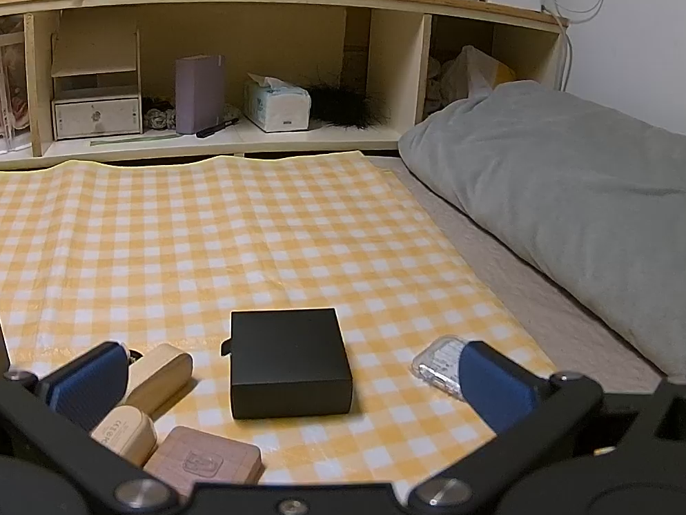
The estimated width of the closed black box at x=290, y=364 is 10 centimeters.
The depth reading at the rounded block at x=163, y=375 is 41 centimeters.
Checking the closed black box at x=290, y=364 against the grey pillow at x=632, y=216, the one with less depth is the closed black box.
